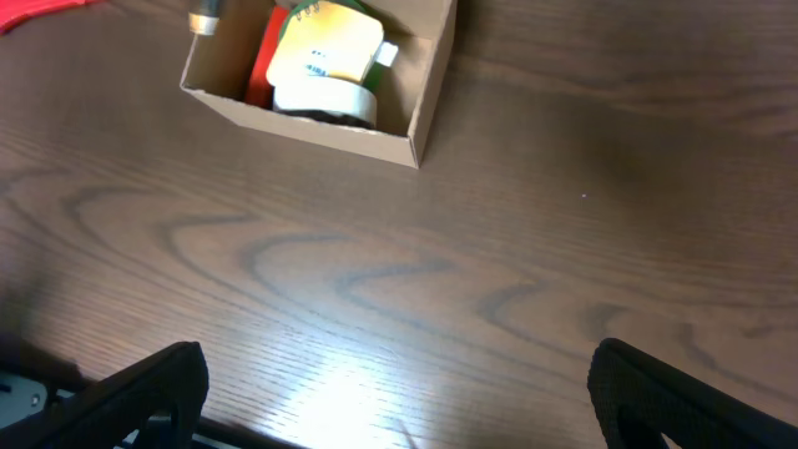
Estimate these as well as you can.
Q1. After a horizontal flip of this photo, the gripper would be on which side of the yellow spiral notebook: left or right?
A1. Left

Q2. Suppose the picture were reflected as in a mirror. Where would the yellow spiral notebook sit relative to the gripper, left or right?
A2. Right

